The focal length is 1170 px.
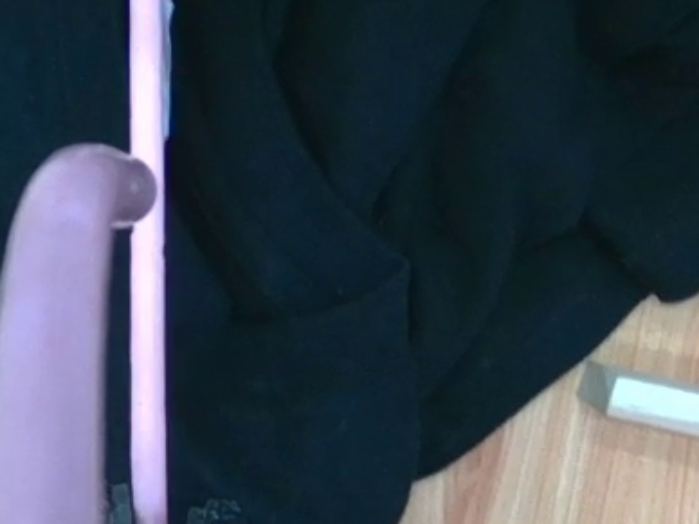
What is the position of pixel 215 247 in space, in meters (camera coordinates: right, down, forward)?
(-0.032, -0.003, 0.271)

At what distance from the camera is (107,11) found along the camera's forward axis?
256 millimetres

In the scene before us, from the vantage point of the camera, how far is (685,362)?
1.198 ft

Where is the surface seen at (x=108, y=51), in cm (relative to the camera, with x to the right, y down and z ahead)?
(-5.3, -4.6, 25.7)

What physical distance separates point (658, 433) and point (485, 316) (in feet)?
0.26

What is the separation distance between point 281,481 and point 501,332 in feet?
0.32

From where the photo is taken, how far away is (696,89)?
33.0 cm

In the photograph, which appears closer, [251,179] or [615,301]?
[251,179]

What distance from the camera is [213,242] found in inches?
10.64

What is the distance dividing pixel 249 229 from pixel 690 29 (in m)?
0.13

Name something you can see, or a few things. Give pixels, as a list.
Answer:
- hook [45, 447]

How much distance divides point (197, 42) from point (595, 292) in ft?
0.48

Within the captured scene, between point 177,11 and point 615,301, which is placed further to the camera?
point 615,301

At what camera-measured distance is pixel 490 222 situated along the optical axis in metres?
0.31

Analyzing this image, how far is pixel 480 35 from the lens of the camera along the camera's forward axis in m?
0.28

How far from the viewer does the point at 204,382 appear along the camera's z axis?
0.872 ft

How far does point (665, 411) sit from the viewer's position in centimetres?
34.0
